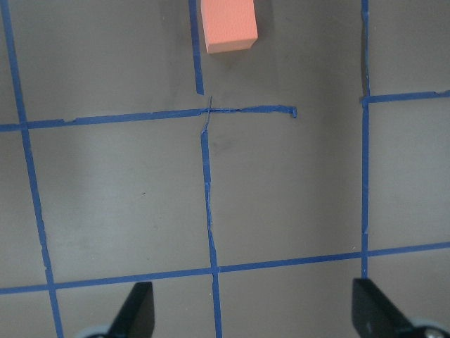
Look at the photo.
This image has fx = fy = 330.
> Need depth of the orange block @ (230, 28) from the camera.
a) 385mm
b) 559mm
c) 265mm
a
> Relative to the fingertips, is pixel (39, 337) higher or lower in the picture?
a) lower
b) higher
a
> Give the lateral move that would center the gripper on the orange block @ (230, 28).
Left by 10mm.
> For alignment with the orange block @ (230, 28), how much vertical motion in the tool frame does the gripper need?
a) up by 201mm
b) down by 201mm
a
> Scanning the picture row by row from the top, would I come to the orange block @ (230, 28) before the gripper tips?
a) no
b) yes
b
